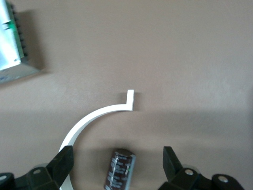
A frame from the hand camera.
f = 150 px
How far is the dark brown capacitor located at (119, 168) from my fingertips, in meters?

0.023m

